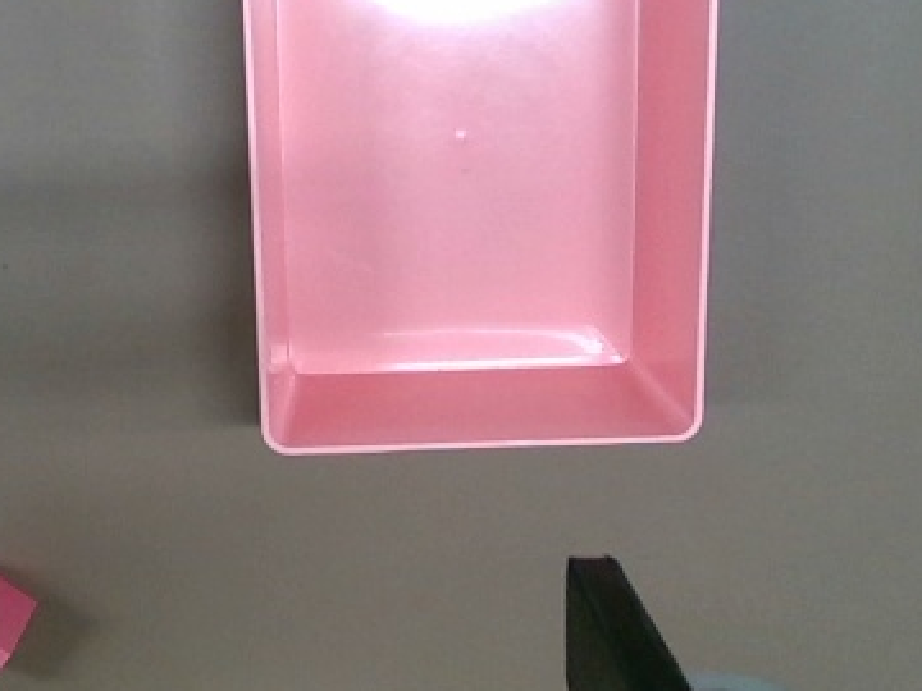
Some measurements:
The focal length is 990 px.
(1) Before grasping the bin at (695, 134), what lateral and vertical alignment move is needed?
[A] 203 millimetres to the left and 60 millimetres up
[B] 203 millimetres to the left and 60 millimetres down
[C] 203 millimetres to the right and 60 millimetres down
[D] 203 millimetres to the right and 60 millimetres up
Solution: D
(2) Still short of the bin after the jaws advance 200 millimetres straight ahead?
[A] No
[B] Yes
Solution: B
